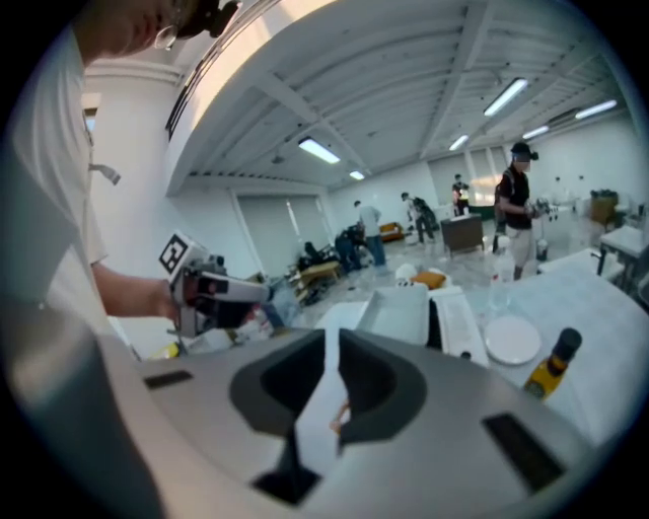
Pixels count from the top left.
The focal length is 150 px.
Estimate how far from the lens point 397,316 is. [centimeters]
roughly 36 centimeters
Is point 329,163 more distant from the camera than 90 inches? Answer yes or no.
yes
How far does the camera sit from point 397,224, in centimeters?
roughly 511 centimeters
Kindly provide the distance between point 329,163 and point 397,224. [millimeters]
roughly 3126 millimeters
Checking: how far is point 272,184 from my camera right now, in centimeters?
roughly 341 centimeters
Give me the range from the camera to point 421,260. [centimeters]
roughly 315 centimeters
